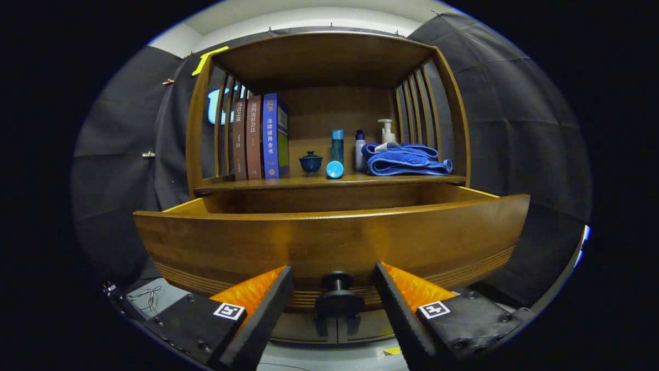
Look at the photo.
distance from the folded blue towel at (406, 159) to the blue tube at (336, 152) is roughly 25.0 centimetres
Pixel (387, 242) is at a depth of 13.4 centimetres.
The distance between the camera and the wooden drawer at (330, 241) comes out to 13.3 centimetres.
From the lens, the blue tube at (336, 152) is about 54.2 centimetres away.
Between the small dark lidded cup at (311, 162) and pixel (196, 208), the one that lies farther from the camera is the small dark lidded cup at (311, 162).
The estimated depth of the folded blue towel at (406, 159) from the camera is 33.6 centimetres.
Seen from the camera, pixel (229, 224) lies at a depth of 13.0 centimetres.
